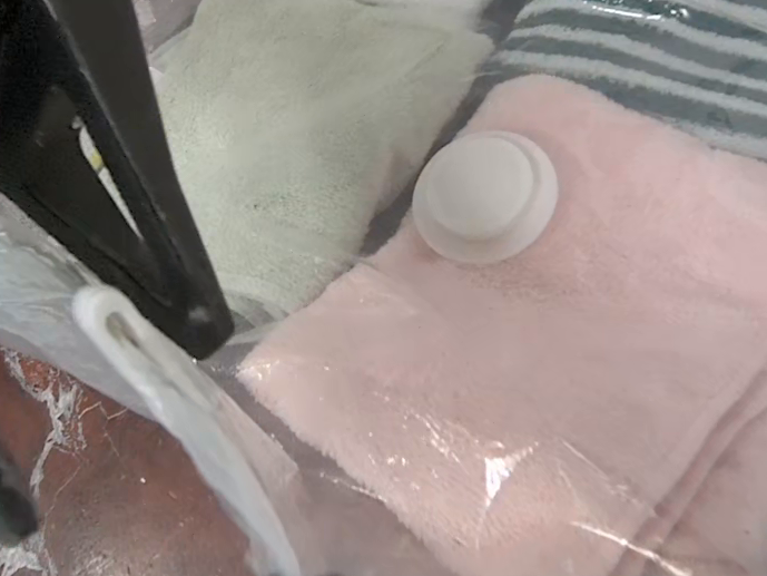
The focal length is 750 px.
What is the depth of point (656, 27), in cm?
31.7
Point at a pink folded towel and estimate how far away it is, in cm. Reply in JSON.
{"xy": [587, 362], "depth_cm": 23.1}
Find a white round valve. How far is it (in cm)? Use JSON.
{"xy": [484, 197], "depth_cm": 27.3}
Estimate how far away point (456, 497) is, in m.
0.21
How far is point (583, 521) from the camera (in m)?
0.19
